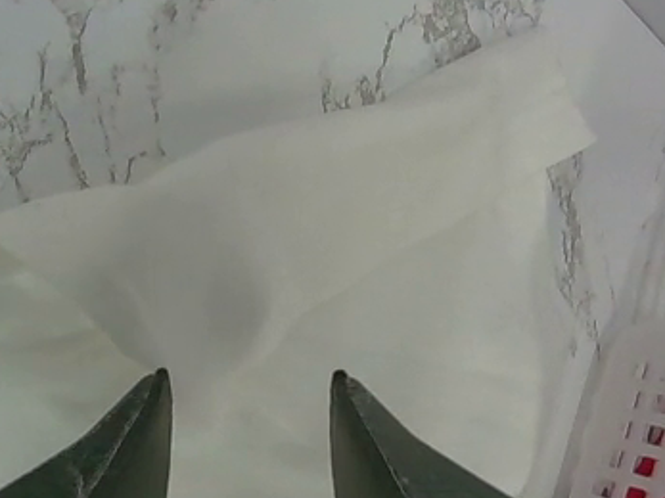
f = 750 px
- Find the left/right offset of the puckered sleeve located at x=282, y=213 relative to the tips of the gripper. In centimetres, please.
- Roughly 0.9 centimeters to the right for the puckered sleeve located at x=282, y=213.
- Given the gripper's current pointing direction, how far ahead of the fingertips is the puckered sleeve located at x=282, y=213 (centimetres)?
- 6.6 centimeters forward.
